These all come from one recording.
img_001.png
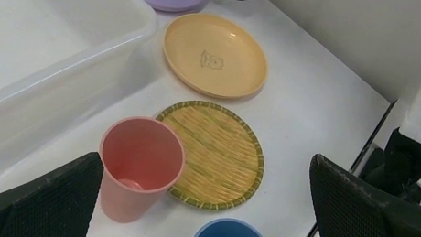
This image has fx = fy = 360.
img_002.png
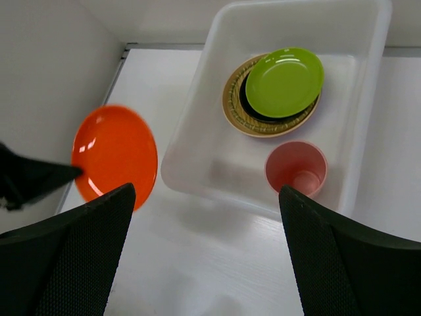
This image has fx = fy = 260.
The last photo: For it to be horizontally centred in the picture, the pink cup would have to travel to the left.
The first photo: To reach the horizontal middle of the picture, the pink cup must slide right.
